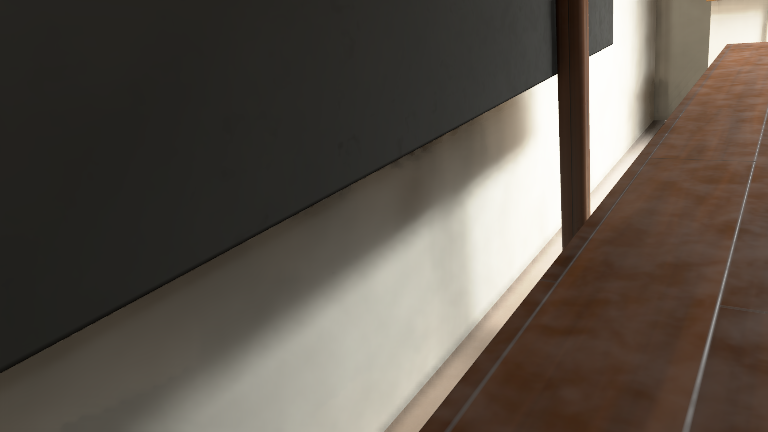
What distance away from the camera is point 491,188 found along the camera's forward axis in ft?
7.393

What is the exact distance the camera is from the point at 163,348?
1.095 meters

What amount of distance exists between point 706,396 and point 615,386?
59mm

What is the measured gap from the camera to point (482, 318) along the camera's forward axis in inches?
89.82

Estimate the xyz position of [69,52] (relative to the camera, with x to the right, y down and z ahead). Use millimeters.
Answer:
(-304, -158, 595)

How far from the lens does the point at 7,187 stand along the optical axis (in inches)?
21.99

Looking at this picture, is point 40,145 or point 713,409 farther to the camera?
point 40,145

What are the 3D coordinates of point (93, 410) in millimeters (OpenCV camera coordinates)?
(-466, 312, 991)

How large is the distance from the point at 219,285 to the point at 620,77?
10.674 feet

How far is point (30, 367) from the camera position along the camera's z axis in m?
0.900

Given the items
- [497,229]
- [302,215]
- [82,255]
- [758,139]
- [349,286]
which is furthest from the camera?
[497,229]

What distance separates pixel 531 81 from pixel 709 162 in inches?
31.41

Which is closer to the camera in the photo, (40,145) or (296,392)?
(40,145)

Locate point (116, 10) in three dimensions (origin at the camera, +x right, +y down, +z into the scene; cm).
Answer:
(-27.4, -21.1, 63.2)

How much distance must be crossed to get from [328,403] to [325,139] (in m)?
0.828

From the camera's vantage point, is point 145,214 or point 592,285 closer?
point 592,285

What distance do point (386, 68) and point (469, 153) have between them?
105.6 cm

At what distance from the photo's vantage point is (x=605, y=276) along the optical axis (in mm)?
607

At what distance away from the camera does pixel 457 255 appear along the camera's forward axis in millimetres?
2063

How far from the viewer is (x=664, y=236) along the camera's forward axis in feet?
2.223

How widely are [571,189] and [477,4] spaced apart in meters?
0.776

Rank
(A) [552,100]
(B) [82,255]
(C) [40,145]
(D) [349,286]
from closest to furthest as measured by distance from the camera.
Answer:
(C) [40,145]
(B) [82,255]
(D) [349,286]
(A) [552,100]

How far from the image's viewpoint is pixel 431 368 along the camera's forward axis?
1975 millimetres
